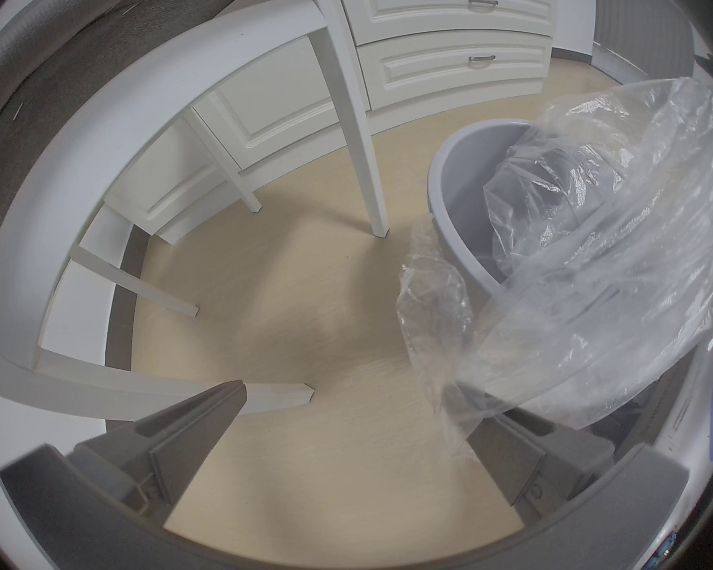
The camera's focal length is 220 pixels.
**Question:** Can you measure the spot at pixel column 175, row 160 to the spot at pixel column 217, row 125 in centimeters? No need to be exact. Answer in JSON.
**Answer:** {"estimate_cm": 15}

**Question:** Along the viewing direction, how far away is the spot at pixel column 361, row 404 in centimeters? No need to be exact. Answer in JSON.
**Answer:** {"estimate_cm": 32}

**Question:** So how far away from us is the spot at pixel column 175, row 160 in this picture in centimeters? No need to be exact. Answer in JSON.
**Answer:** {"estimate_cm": 40}

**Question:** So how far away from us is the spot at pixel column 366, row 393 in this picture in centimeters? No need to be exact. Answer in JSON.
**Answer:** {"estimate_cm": 32}

